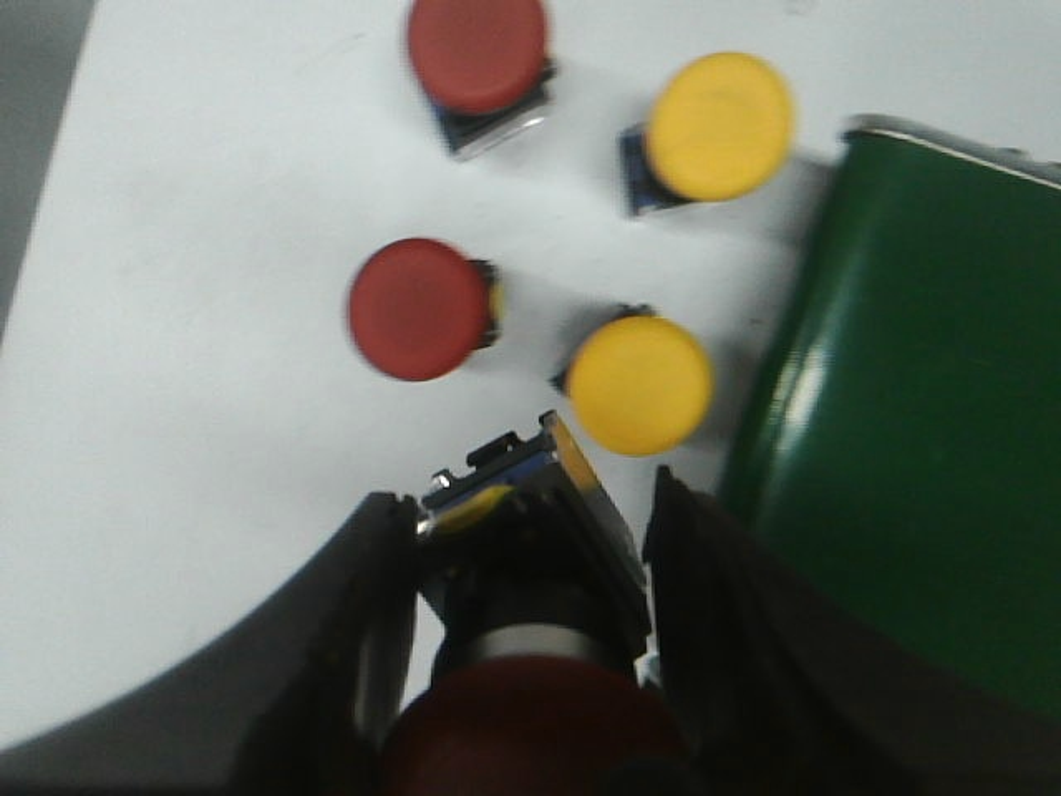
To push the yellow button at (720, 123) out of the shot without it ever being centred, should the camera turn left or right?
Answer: left
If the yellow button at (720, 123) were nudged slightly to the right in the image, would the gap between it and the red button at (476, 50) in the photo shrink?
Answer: no
